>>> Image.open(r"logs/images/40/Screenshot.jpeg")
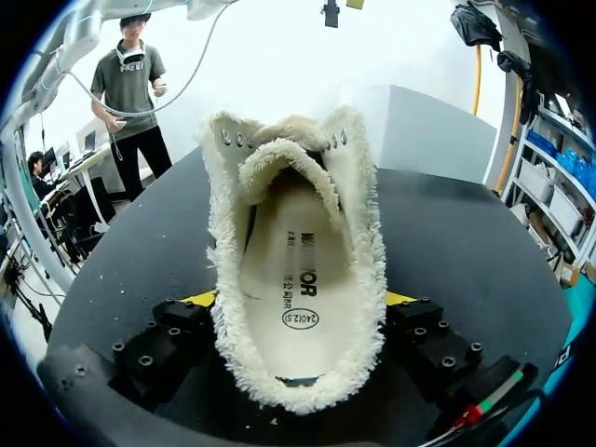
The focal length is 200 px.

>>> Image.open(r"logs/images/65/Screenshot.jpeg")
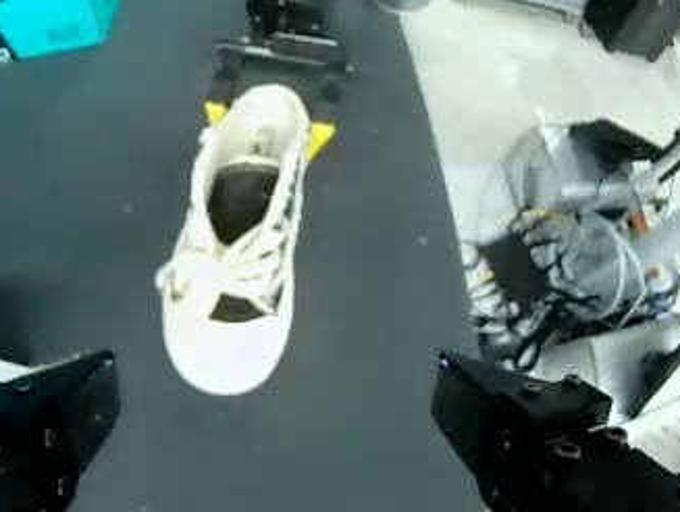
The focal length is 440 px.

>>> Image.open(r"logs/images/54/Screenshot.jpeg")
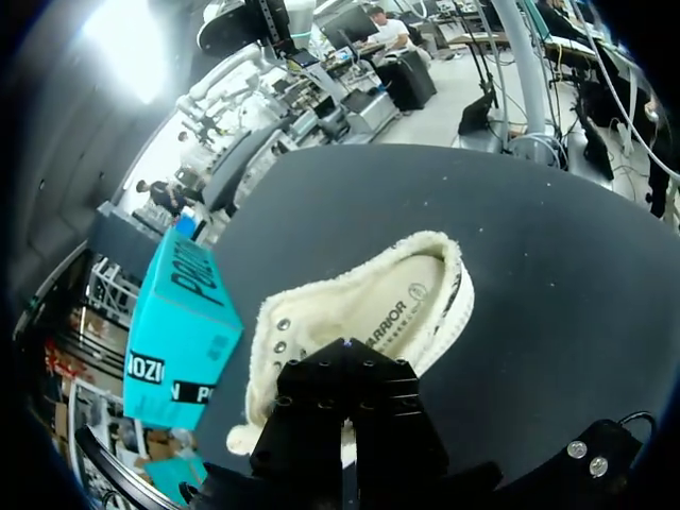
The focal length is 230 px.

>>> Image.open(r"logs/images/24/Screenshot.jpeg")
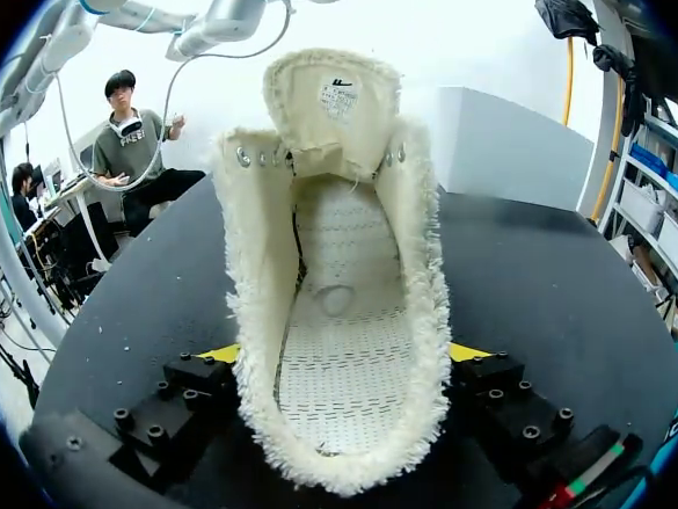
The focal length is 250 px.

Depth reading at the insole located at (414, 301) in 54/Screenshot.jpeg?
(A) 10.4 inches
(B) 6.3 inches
(B)
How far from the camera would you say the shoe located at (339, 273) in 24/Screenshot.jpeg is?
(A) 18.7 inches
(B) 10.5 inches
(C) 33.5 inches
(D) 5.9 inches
(D)
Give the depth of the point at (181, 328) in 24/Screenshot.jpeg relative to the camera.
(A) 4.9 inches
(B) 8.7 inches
(A)
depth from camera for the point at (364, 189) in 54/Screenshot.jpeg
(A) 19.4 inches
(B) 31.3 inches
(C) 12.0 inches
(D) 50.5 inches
(C)
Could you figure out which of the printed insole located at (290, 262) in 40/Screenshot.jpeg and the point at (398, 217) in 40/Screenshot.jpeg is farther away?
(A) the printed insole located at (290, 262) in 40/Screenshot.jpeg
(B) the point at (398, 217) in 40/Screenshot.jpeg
(B)
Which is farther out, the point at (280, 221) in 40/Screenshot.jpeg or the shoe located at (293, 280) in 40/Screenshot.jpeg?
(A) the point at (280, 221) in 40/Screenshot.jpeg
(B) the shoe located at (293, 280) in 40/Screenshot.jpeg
(A)
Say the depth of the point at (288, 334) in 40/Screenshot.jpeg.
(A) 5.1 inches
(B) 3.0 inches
(B)
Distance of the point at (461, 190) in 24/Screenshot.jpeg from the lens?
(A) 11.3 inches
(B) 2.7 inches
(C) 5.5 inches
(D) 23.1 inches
(A)
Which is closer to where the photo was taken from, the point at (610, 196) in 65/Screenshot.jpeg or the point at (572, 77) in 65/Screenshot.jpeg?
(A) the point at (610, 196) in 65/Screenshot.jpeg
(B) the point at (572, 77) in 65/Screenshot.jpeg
(A)
